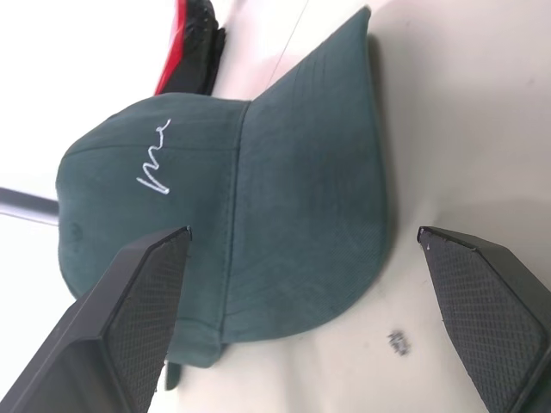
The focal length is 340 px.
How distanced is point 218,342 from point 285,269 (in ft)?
0.243

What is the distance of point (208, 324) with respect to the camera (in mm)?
183

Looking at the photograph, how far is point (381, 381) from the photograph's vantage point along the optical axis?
0.111 meters

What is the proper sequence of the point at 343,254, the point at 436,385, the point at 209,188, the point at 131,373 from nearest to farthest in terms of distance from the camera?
the point at 131,373
the point at 436,385
the point at 343,254
the point at 209,188

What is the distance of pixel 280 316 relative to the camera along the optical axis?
0.514 ft

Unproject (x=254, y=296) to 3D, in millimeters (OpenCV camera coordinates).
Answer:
(-11, 43, 164)

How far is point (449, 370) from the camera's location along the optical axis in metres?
0.093

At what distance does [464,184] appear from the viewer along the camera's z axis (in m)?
0.106

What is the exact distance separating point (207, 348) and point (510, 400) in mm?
166

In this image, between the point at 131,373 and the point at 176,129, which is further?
the point at 176,129

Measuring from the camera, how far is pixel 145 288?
0.069 meters

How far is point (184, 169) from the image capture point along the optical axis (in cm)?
18.7

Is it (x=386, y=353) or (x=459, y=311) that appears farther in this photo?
(x=386, y=353)

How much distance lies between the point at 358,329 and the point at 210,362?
12.3 centimetres

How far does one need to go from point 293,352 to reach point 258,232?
58 mm

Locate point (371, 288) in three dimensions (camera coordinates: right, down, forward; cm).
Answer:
(3.5, 3.0, 12.6)

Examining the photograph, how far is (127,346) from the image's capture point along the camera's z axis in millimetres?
62

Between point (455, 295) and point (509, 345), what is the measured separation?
0.062 ft

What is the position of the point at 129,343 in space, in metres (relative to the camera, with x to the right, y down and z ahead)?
(-0.027, 0.025, 0.062)

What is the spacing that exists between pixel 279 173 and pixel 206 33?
1.409 ft

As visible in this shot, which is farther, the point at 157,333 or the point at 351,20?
the point at 351,20

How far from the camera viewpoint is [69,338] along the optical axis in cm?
5.4

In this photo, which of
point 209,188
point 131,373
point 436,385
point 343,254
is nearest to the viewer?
point 131,373
